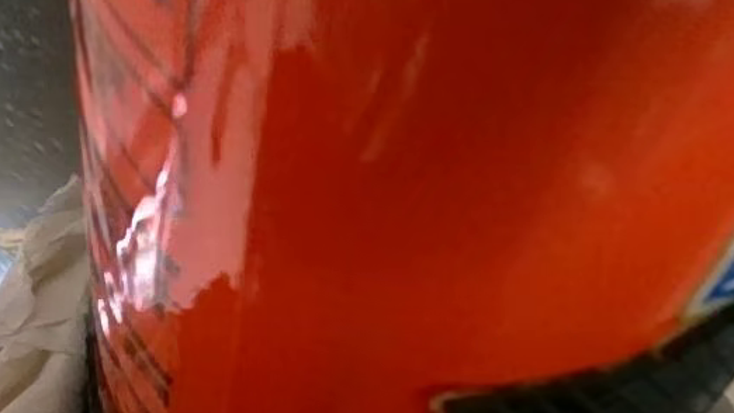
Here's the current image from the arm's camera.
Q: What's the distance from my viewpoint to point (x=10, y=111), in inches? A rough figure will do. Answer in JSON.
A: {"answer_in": 17}
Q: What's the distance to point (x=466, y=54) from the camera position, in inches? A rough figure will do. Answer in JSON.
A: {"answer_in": 2}
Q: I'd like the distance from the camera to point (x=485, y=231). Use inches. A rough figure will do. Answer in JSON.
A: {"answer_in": 2}
